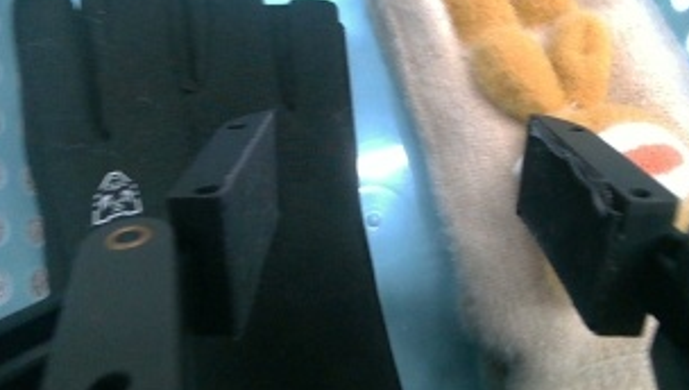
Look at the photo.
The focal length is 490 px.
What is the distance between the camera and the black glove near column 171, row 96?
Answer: 135 millimeters from the camera.
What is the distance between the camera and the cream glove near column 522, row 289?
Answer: 118 millimeters from the camera.
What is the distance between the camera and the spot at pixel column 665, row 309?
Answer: 70 millimeters from the camera.
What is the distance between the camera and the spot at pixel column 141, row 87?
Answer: 137 millimeters from the camera.
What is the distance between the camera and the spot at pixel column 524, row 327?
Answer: 117 millimeters from the camera.
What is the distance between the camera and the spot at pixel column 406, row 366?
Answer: 155 millimeters from the camera.
